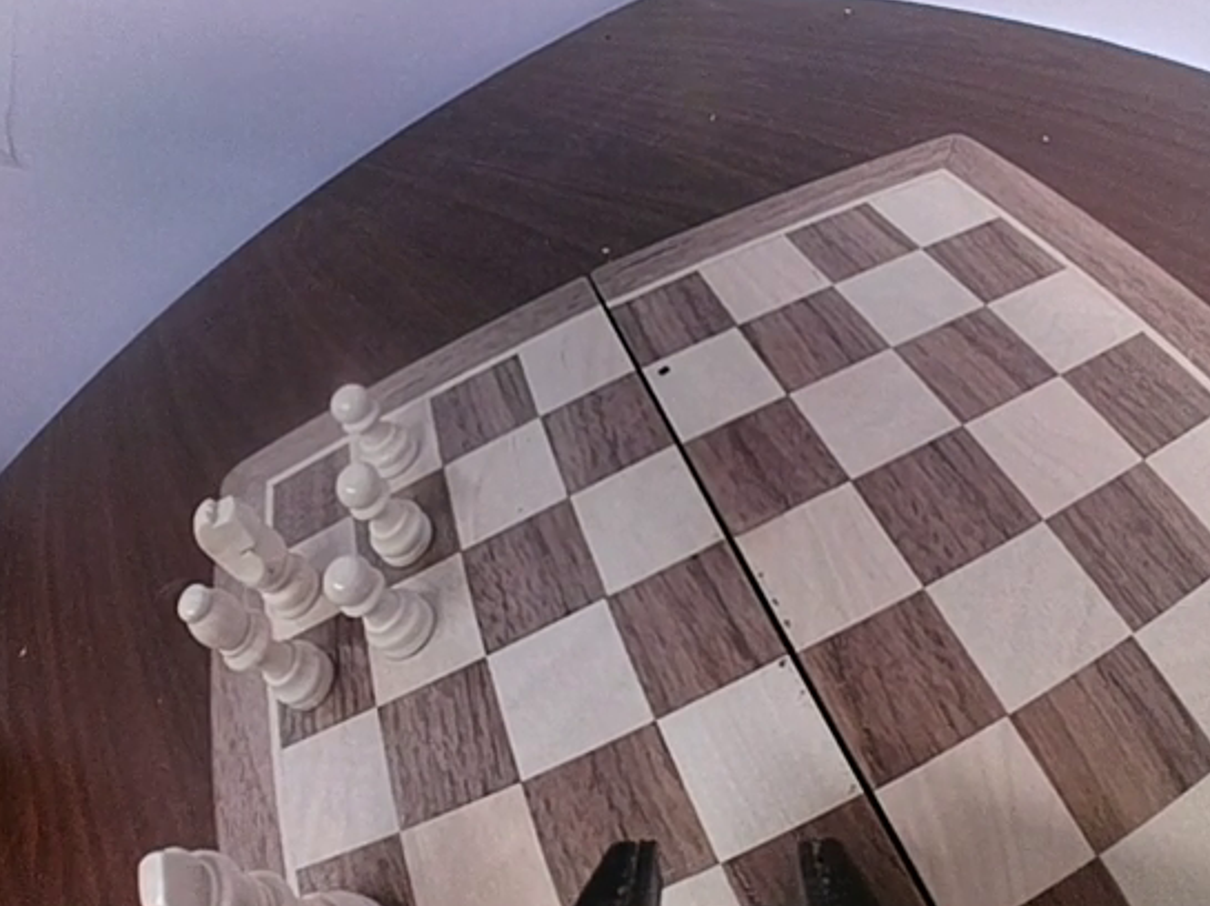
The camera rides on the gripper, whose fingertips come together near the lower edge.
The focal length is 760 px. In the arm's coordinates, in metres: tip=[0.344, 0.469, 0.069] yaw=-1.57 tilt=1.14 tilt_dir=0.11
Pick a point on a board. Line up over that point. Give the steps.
Board: at (875, 520)
Where the gripper would land: (762, 901)
Gap right in the picture ≈ 0.028 m
Gap up in the picture ≈ 0.074 m
Picture right, in the arm's axes = (cos(yaw), sin(yaw)) = (cos(-1.57), sin(-1.57)) = (0.001, -1.000)
Picture up, in the arm's axes = (-sin(yaw), cos(yaw)) = (1.000, 0.001)
Move = gap right · picture right + gap up · picture up = 0.028 · (0.001, -1.000) + 0.074 · (1.000, 0.001) = (0.074, -0.028) m
Goal = tip + move = (0.344, 0.469) + (0.074, -0.028) = (0.418, 0.441) m
Length of the move = √(0.074² + (-0.028)²) = 0.079 m
Already lined up (within 0.02 m)? 0.079 ≥ 0.02, so no
